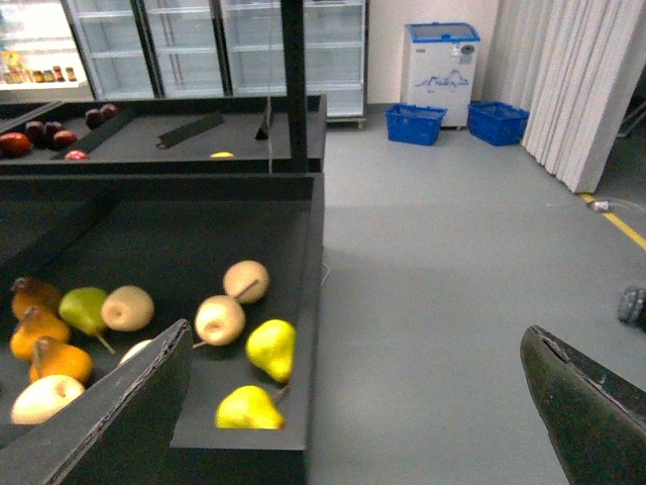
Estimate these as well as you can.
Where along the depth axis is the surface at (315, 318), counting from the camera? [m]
0.563m
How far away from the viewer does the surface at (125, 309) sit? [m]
0.670m
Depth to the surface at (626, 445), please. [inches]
2.7in
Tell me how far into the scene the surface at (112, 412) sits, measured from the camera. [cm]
6.9cm
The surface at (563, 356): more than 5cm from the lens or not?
yes
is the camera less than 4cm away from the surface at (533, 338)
no
